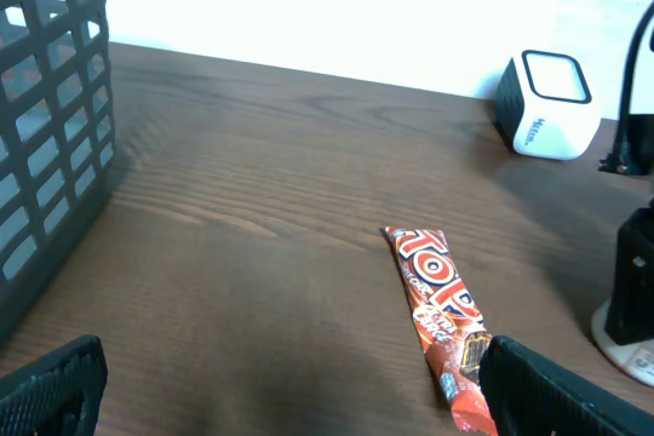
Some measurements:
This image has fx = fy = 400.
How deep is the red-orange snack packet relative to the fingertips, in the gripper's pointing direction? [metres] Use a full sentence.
Along the gripper's pointing direction, the red-orange snack packet lies ahead of the fingertips by 0.12 m.
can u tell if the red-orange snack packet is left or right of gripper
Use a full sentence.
The side of the gripper that the red-orange snack packet is on is the right.
